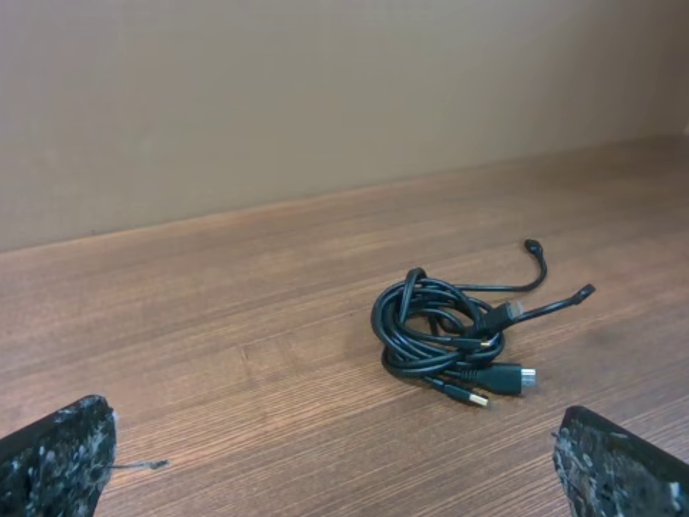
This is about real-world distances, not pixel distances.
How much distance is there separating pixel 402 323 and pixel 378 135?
0.385 meters

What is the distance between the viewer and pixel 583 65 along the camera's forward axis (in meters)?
0.756

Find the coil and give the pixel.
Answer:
[448, 333]

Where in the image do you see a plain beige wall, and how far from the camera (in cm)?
(241, 99), 57.3 cm

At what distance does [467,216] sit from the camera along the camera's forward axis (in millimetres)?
601

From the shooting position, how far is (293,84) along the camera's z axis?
589mm

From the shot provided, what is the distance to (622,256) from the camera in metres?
0.508

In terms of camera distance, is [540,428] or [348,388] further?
[348,388]

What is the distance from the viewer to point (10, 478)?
6.6 cm

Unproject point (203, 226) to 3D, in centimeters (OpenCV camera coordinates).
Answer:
(-17.9, -4.1, 58.8)

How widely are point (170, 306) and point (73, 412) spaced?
376mm

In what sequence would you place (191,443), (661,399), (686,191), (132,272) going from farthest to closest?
(686,191) > (132,272) > (661,399) > (191,443)

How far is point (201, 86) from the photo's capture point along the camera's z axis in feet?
1.800

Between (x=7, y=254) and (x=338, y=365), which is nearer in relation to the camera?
(x=338, y=365)

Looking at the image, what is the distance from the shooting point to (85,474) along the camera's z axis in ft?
0.278

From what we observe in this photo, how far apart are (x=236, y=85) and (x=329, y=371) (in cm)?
37.8

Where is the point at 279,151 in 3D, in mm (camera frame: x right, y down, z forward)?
(-88, -143, 623)

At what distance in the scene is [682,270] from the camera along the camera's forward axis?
480 mm

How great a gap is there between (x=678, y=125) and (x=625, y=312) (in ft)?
2.338
